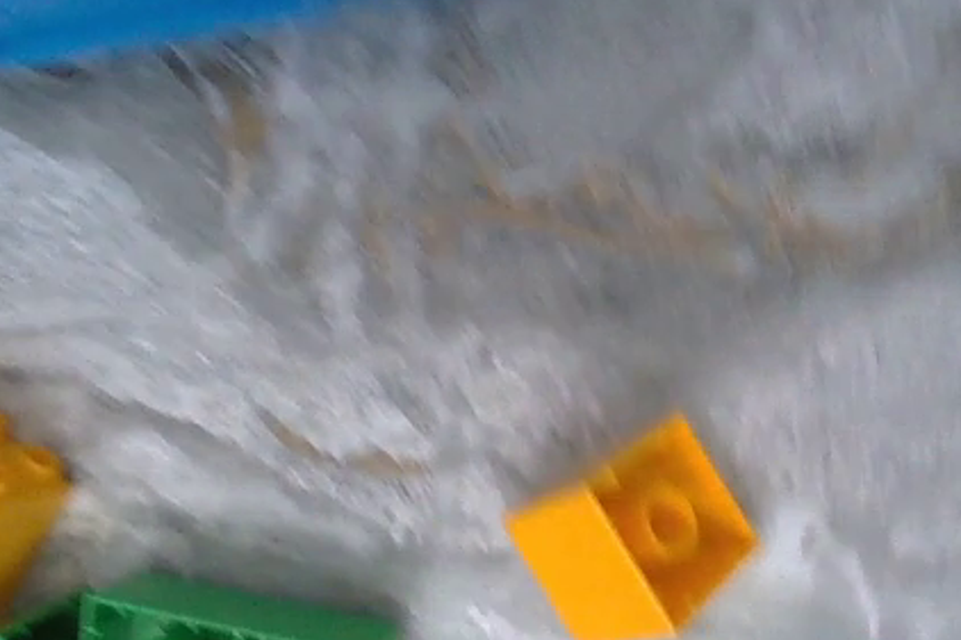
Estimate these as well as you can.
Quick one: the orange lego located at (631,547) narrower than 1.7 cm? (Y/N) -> N.
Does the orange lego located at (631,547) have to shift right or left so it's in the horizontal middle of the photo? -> Left.
